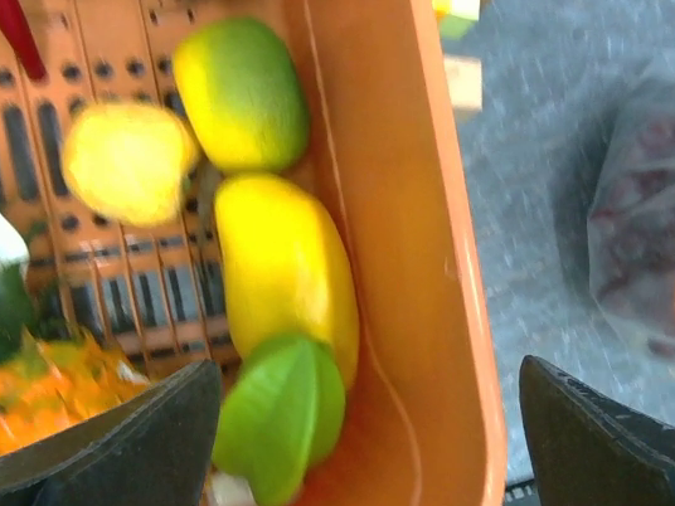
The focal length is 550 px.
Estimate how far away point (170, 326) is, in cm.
30.1
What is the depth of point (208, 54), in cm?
23.5
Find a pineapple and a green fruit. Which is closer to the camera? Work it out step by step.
Pineapple: at (42, 378), depth ~ 20.5 cm
Green fruit: at (234, 72), depth ~ 23.5 cm
Comparison: 20.5 < 23.5
Answer: pineapple
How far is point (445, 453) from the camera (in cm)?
20.7
